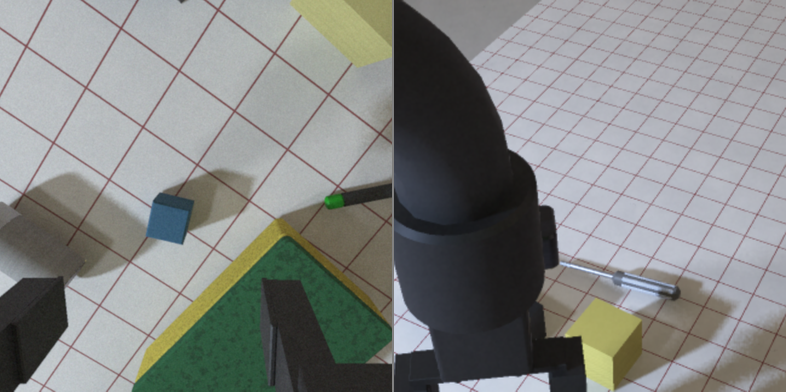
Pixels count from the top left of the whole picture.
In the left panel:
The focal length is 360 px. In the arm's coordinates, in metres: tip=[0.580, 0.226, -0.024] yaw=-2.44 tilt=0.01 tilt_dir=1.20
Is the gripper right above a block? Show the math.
Block: at (169, 218)
Spot straight below the gripper: (188, 229)
Error right in the image ≈ -0.006 m
Error up in the image ≈ 0.012 m
Image right, in the arm's axes = (cos(yaw), sin(yaw)) = (cos(-2.44), sin(-2.44)) = (-0.764, -0.645)
Image up, in the arm's axes = (-sin(yaw), cos(yaw)) = (0.645, -0.764)
Move = error right × image right + error up × image up = -0.006 × (-0.764, -0.645) + 0.012 × (0.645, -0.764) = (0.012, -0.005) m
Goal = tip + move = (0.580, 0.226) + (0.012, -0.005) = (0.592, 0.221) m
Distance to move = √(0.012² + (-0.005)²) = 0.013 m
Lined up (within 0.02 m)? 0.013 < 0.02, so yes
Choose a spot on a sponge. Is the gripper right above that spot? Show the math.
Sponge: at (231, 320)
Spot straight below the gripper: (188, 229)
Error right in the image ≈ 0.023 m
Error up in the image ≈ -0.032 m
Image right, in the arm's axes = (cos(yaw), sin(yaw)) = (cos(-2.44), sin(-2.44)) = (-0.764, -0.645)
Image up, in the arm's axes = (-sin(yaw), cos(yaw)) = (0.645, -0.764)
Move = error right × image right + error up × image up = 0.023 × (-0.764, -0.645) + (-0.032) × (0.645, -0.764) = (-0.038, 0.010) m
Goal = tip + move = (0.580, 0.226) + (-0.038, 0.010) = (0.542, 0.236) m
Distance to move = √((-0.038)² + 0.010²) = 0.039 m
Lined up (within 0.02 m)? 0.039 ≥ 0.02, so no
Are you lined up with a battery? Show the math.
Battery: at (19, 246)
Spot straight below the gripper: (188, 229)
Error right in the image ≈ -0.075 m
Error up in the image ≈ -0.001 m
Image right, in the arm's axes = (cos(yaw), sin(yaw)) = (cos(-2.44), sin(-2.44)) = (-0.764, -0.645)
Image up, in the arm's axes = (-sin(yaw), cos(yaw)) = (0.645, -0.764)
Move = error right × image right + error up × image up = -0.075 × (-0.764, -0.645) + (-0.001) × (0.645, -0.764) = (0.057, 0.049) m
Goal = tip + move = (0.580, 0.226) + (0.057, 0.049) = (0.637, 0.275) m
Distance to move = √(0.057² + 0.049²) = 0.075 m
Lined up (within 0.02 m)? 0.075 ≥ 0.02, so no
